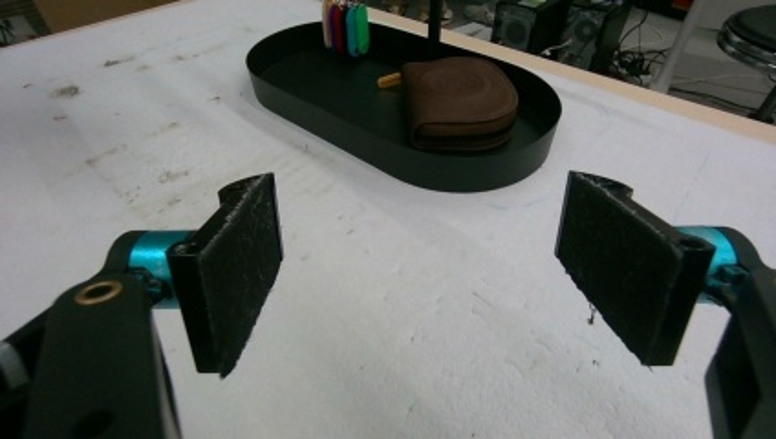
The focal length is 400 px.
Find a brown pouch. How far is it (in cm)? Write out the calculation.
Position in the image: (460, 88)
Edge pixels: (405, 103), (517, 103)
Size in pixels = 517 − 405 = 112 px
True size ≈ 8.4 cm
Depth = focal length × true size / size in pixels = 400 × 8.4 / 112 = 30.0 cm
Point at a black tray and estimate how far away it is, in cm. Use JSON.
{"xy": [313, 85], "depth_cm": 38.7}
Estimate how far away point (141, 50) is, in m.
0.462
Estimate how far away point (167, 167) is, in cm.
30.0
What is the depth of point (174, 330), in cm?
20.2
